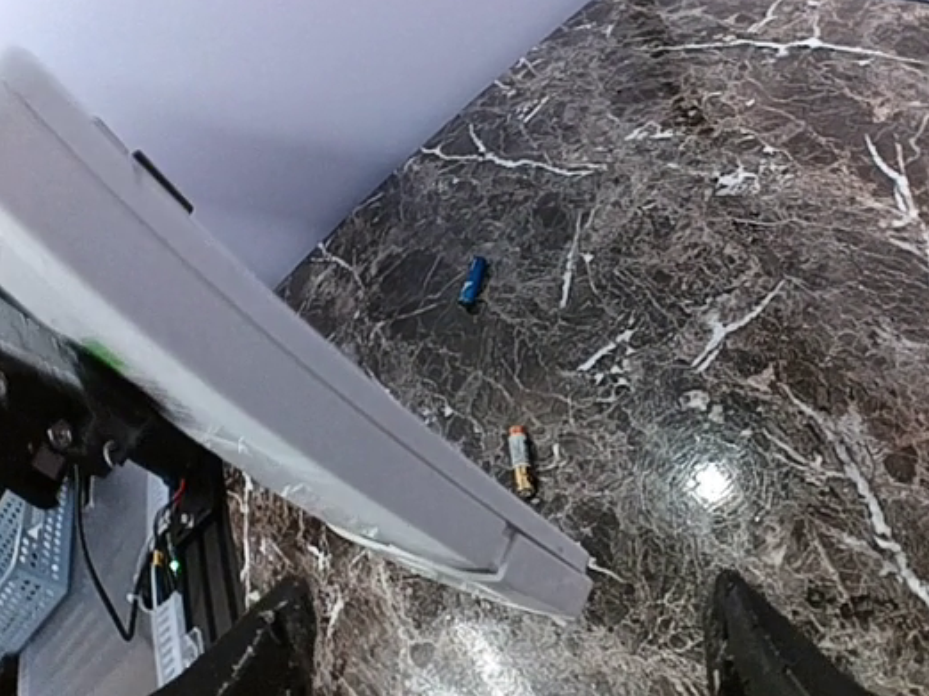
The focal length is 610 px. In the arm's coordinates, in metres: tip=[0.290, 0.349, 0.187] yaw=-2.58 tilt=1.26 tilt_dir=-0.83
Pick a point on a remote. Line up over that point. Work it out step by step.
Remote: pixel (221, 351)
Going straight down, the gripper lands at: (729, 687)
Error right in the picture ≈ -0.003 m
Error up in the picture ≈ 0.014 m
Picture right, in the arm's axes = (cos(yaw), sin(yaw)) = (cos(-2.58), sin(-2.58)) = (-0.846, -0.533)
Picture up, in the arm's axes = (-sin(yaw), cos(yaw)) = (0.533, -0.846)
Move = error right × picture right + error up × picture up = -0.003 × (-0.846, -0.533) + 0.014 × (0.533, -0.846) = (0.010, -0.010) m
Target = tip + move = (0.290, 0.349) + (0.010, -0.010) = (0.300, 0.339) m
Length of the move = √(0.010² + (-0.010)²) = 0.014 m
Lined up before the move (within 0.02 m)? 0.014 < 0.02, so yes
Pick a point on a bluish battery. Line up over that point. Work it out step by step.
Bluish battery: pixel (472, 282)
Going straight down, the gripper lands at: (729, 687)
Error right in the picture ≈ -0.133 m
Error up in the picture ≈ 0.300 m
Picture right, in the arm's axes = (cos(yaw), sin(yaw)) = (cos(-2.58), sin(-2.58)) = (-0.846, -0.533)
Picture up, in the arm's axes = (-sin(yaw), cos(yaw)) = (0.533, -0.846)
Move = error right × picture right + error up × picture up = -0.133 × (-0.846, -0.533) + 0.300 × (0.533, -0.846) = (0.272, -0.183) m
Target = tip + move = (0.290, 0.349) + (0.272, -0.183) = (0.562, 0.166) m
Length of the move = √(0.272² + (-0.183)²) = 0.328 m
Lined up before the move (within 0.02 m)? 0.328 ≥ 0.02, so no
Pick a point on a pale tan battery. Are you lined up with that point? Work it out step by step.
Pale tan battery: pixel (520, 458)
Going straight down, the gripper lands at: (729, 687)
Error right in the picture ≈ -0.093 m
Error up in the picture ≈ 0.139 m
Picture right, in the arm's axes = (cos(yaw), sin(yaw)) = (cos(-2.58), sin(-2.58)) = (-0.846, -0.533)
Picture up, in the arm's axes = (-sin(yaw), cos(yaw)) = (0.533, -0.846)
Move = error right × picture right + error up × picture up = -0.093 × (-0.846, -0.533) + 0.139 × (0.533, -0.846) = (0.153, -0.068) m
Target = tip + move = (0.290, 0.349) + (0.153, -0.068) = (0.443, 0.281) m
Length of the move = √(0.153² + (-0.068)²) = 0.167 m
Lined up (within 0.02 m)? 0.167 ≥ 0.02, so no
